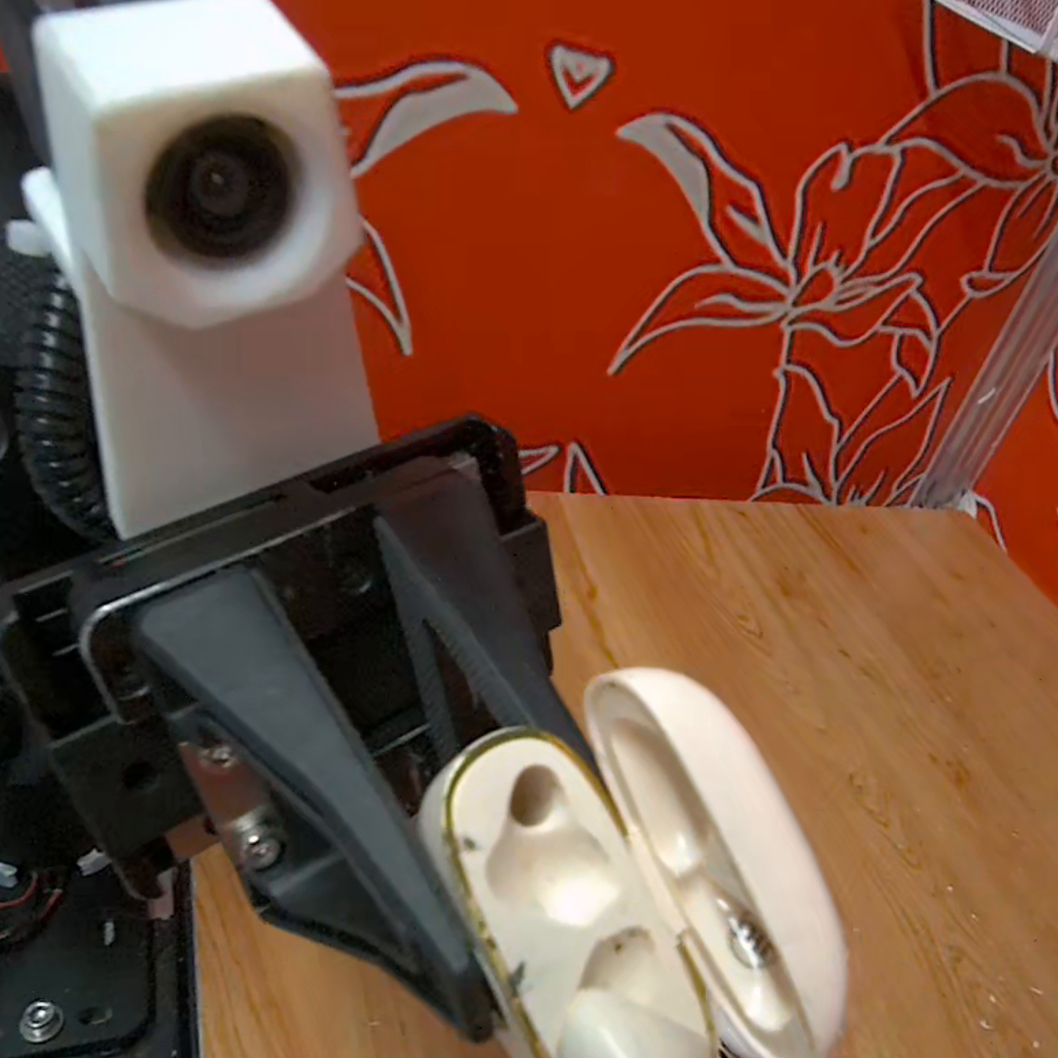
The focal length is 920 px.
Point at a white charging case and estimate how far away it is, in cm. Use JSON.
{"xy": [645, 894], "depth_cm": 12.0}
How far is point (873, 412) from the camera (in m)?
0.86
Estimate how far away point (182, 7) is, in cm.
11.5
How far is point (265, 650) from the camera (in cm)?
14.2
